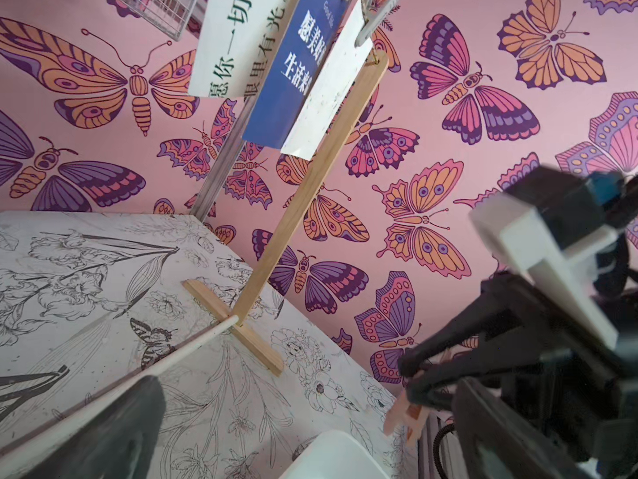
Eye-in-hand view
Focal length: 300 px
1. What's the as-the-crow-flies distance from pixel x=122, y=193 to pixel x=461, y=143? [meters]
Around 0.733 m.
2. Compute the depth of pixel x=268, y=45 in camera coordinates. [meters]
Around 0.210 m.
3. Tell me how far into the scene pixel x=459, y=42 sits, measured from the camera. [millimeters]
Around 634 mm.
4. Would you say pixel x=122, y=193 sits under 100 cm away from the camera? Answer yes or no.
Yes.
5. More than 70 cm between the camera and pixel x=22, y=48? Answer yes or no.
No.
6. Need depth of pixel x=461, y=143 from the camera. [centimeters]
Around 64.5 cm.
